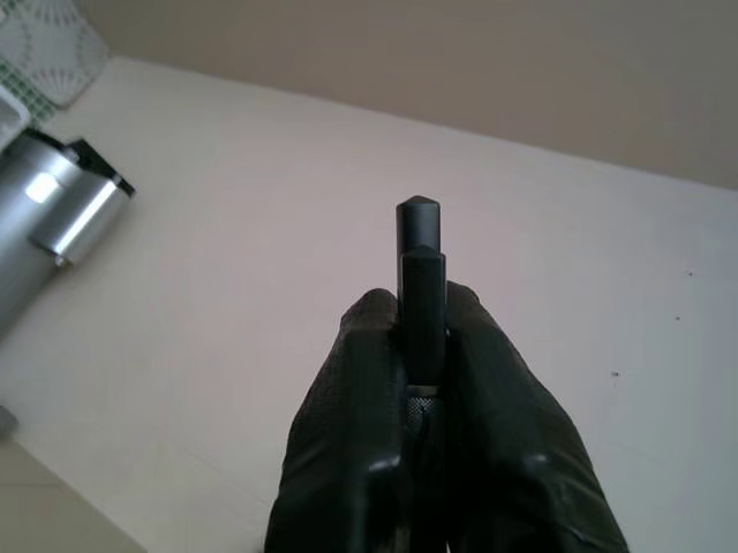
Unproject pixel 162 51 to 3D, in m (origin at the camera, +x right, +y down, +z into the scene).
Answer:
(-0.399, -0.433, 0.912)

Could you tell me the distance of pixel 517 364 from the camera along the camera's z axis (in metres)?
0.068

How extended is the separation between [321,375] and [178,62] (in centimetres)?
101.8

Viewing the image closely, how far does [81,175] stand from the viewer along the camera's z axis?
2.237ft

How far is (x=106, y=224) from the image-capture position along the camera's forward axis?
2.324 feet

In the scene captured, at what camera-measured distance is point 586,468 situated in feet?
0.211

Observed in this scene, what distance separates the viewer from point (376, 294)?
9.5 centimetres

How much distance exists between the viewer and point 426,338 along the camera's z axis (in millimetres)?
72

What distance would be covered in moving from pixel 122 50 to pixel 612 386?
108.1 cm

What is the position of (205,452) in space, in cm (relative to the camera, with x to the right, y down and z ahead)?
(-20.3, 23.4, 59.2)

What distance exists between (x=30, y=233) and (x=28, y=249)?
3.2cm

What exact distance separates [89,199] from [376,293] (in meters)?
0.712

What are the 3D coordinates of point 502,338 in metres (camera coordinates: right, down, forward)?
(0.022, 0.011, 0.073)

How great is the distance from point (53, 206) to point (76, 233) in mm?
52

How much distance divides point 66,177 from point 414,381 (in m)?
0.763

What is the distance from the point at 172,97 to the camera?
3.136 ft

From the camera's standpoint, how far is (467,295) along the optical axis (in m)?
0.087

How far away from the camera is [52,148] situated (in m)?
0.670
